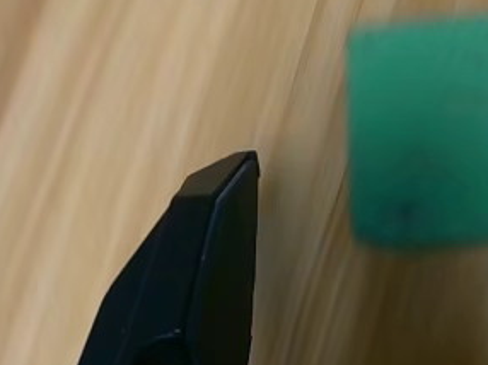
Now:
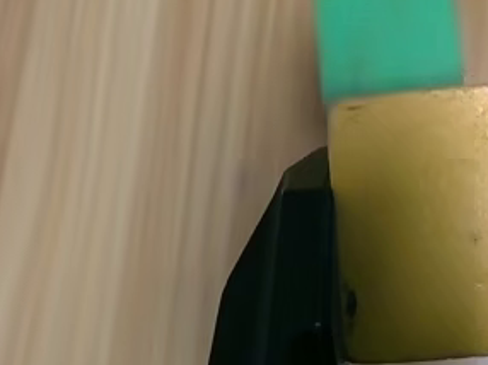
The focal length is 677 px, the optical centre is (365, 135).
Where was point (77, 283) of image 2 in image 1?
[187, 51]
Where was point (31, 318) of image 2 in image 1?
[117, 88]
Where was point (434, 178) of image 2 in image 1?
moved
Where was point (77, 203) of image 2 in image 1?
out of view
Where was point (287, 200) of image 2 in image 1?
on the gripper
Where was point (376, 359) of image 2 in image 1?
on the gripper
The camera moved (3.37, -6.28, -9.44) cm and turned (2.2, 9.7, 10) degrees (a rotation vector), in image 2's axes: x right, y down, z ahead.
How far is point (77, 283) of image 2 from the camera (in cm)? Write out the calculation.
Same point in image 1: (187, 51)
Lens distortion: small
Corrected for the turn = (187, 51) rotated by (-2.2, -9.7, -10) degrees = (48, 117)
Disparity in y = 117 - 283 = -166 px
Pixels from centre = 117 - 135 = -18 px
Depth = (focal length × move down - pixels from centre × move ahead) / disparity = (677 × (-6.28) - (-18) × (-9.44)) / (-166) = (-4251.56 - 169.92) / (-166) = -4421.48 / (-166) = 26.6 cm
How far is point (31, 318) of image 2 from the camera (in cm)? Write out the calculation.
Same point in image 1: (117, 88)
Lens distortion: small
Corrected for the turn = (117, 88) rotated by (-2.2, -9.7, -10) degrees = (-25, 169)
Disparity in y = 169 - 318 = -149 px
Pixels from centre = 169 - 135 = 34 px
Depth = (focal length × move down - pixels from centre × move ahead) / disparity = (677 × (-6.28) - 34 × (-9.44)) / (-149) = (-4251.56 - (-320.96)) / (-149) = -3930.6 / (-149) = 26.4 cm
